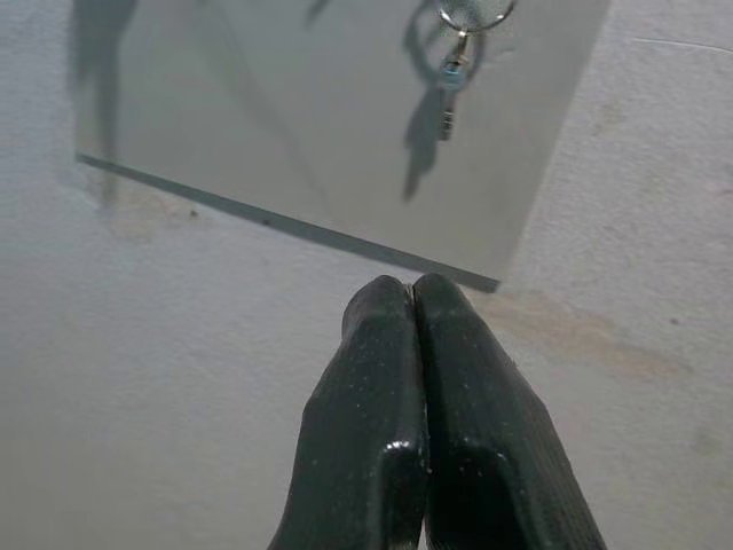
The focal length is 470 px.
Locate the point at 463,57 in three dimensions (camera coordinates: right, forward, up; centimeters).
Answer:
(4.9, 23.5, 10.8)

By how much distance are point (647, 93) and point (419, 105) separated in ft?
0.37

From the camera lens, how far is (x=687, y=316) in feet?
0.84

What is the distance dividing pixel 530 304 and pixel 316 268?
13.3 cm

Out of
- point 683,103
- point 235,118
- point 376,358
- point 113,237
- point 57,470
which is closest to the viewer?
point 376,358

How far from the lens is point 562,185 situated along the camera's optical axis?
247mm

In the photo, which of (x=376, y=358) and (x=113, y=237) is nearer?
(x=376, y=358)

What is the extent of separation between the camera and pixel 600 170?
242mm

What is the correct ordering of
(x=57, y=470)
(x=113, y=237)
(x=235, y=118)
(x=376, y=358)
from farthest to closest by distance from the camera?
1. (x=57, y=470)
2. (x=113, y=237)
3. (x=235, y=118)
4. (x=376, y=358)

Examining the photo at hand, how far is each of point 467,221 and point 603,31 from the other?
0.365ft

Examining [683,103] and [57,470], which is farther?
[57,470]

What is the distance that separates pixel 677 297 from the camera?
10.05 inches

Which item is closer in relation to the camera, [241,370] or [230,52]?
[230,52]

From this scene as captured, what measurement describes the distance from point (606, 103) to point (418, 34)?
10.1 cm

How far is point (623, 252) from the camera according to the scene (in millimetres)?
253

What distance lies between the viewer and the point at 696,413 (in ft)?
0.90

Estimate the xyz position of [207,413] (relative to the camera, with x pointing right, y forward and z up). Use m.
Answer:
(-0.124, 0.363, -0.112)

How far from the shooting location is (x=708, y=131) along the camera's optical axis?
228 mm

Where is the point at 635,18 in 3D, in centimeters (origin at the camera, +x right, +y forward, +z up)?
(12.7, 21.9, 11.9)

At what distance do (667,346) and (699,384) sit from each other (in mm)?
31

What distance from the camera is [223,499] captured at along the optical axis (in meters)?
0.39

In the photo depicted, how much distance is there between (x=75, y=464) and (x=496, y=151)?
17.41 inches

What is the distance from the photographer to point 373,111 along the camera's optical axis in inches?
10.03
